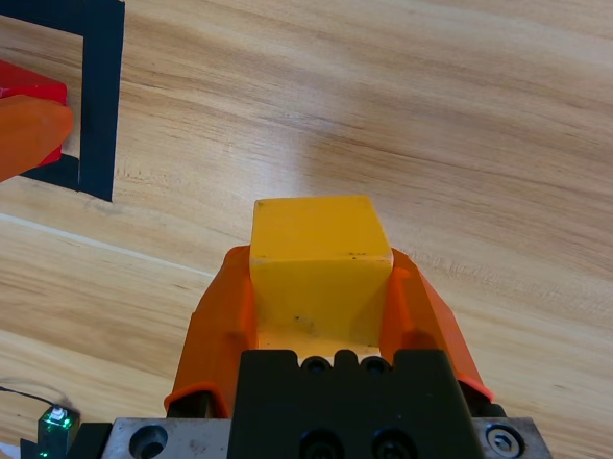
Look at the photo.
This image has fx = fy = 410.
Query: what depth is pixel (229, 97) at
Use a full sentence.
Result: Relative to the camera, pixel (229, 97) sits at a depth of 0.201 m.
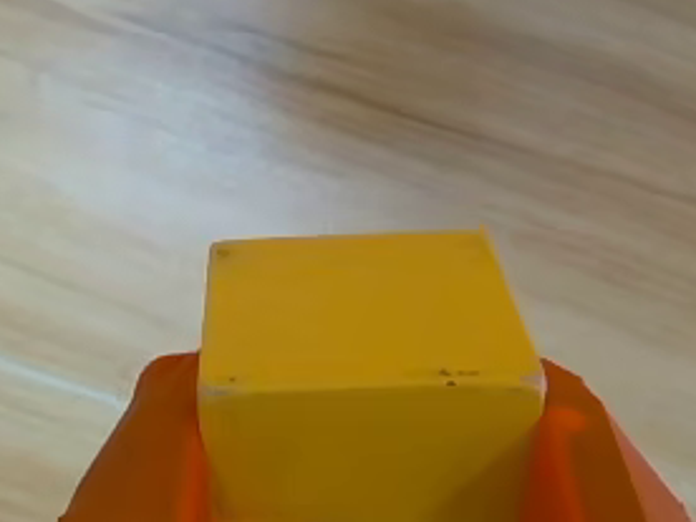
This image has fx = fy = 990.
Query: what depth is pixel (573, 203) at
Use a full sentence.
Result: Relative to the camera, pixel (573, 203) sits at a depth of 0.240 m.
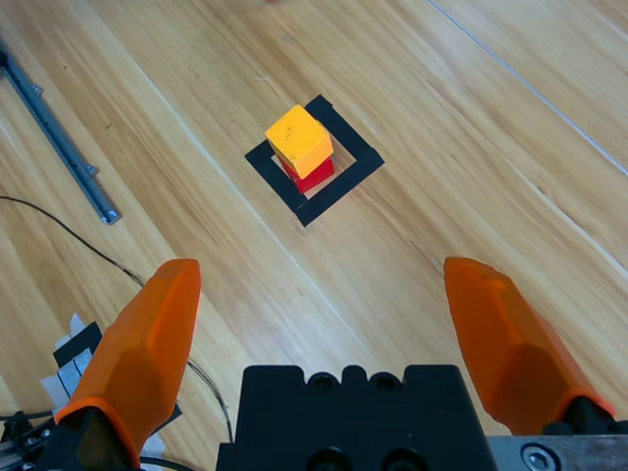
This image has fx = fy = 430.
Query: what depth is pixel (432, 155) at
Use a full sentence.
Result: Relative to the camera, pixel (432, 155) sits at a depth of 0.422 m.
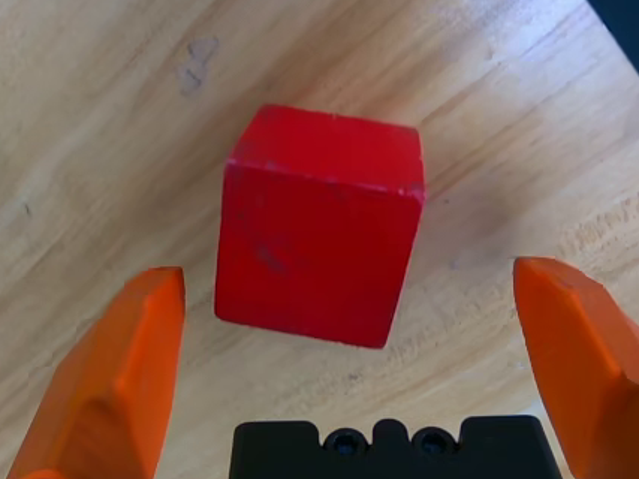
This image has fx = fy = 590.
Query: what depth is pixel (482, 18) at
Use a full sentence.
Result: Relative to the camera, pixel (482, 18) sits at a depth of 0.135 m.
